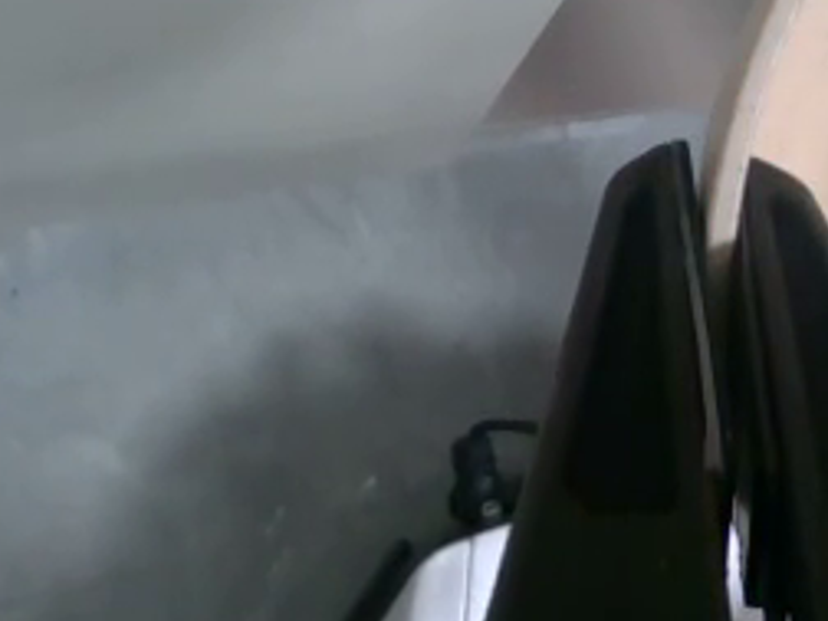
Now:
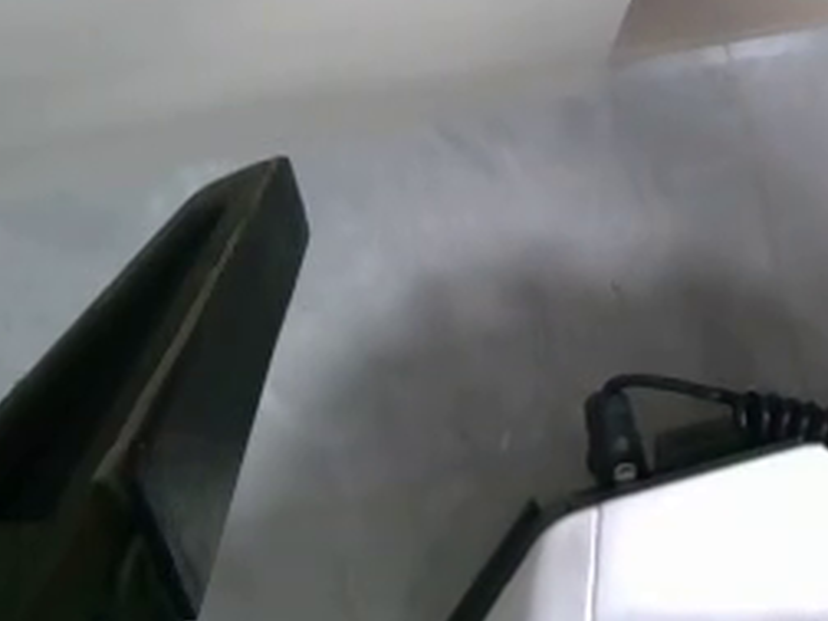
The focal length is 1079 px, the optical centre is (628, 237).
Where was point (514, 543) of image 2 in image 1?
[387, 580]
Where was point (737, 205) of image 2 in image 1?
[570, 271]
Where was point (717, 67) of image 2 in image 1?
[555, 145]
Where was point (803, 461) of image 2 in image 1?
hidden
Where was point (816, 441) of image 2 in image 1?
hidden
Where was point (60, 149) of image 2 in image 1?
out of view
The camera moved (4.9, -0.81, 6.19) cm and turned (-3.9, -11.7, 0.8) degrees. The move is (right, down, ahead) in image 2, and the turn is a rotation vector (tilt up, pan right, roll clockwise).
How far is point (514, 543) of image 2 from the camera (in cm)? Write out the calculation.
Match in image 1: (387, 580)
Lens distortion: small
With the camera's turn undone = (387, 580) rotated by (3.9, 11.7, -0.8) degrees = (618, 495)
Disparity in x = 618 - 514 = 104 px
Pixels from centre = 618 - 628 = -10 px
Depth = (focal length * move right - pixels from centre * move ahead) / disparity = (1079 * 4.9 - (-10) * 6.19) / 104 = (5287.1 - (-61.9)) / 104 = 5349 / 104 = 51.4 cm
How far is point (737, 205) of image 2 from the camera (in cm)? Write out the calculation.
Match in image 1: (570, 271)
Lens distortion: small
With the camera's turn undone = (570, 271) rotated by (3.9, 11.7, -0.8) degrees = (792, 197)
Disparity in x = 792 - 737 = 55 px
Pixels from centre = 792 - 628 = 164 px
Depth = (focal length * move right - pixels from centre * move ahead) / disparity = (1079 * 4.9 - 164 * 6.19) / 55 = (5287.1 - 1015.16) / 55 = 4271.94 / 55 = 77.7 cm
